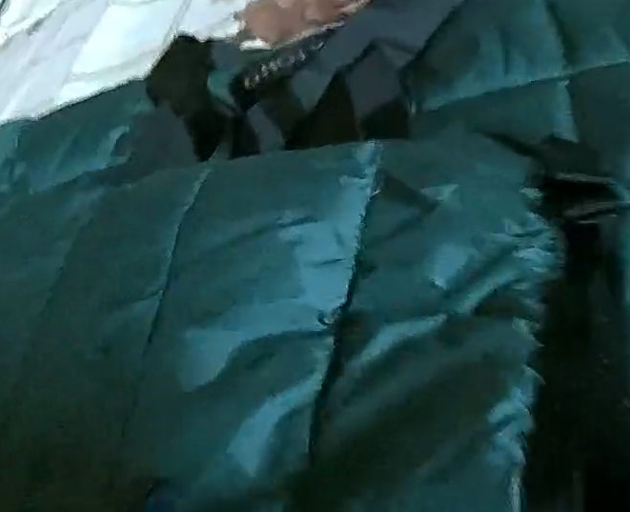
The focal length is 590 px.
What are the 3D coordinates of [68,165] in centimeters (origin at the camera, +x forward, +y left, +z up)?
(25.9, 11.7, 4.4)

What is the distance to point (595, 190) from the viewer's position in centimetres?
13.7

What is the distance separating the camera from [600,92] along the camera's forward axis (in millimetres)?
152

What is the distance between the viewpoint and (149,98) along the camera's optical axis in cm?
26.2

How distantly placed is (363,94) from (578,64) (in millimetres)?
69

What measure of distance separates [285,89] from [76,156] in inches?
4.60

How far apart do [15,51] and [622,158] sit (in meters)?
0.66

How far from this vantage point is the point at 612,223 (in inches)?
5.23

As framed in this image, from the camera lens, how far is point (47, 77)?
0.45 meters

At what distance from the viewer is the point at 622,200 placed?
0.440 ft

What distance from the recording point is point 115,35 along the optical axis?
16.40 inches

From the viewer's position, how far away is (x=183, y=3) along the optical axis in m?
0.40

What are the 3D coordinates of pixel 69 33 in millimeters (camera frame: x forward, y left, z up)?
(498, 238, 212)

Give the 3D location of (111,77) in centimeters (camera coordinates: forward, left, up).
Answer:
(37.0, 14.0, 12.1)

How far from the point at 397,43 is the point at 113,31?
0.31m

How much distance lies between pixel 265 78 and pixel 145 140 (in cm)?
5.7

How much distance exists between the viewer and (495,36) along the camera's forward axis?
18.1 centimetres
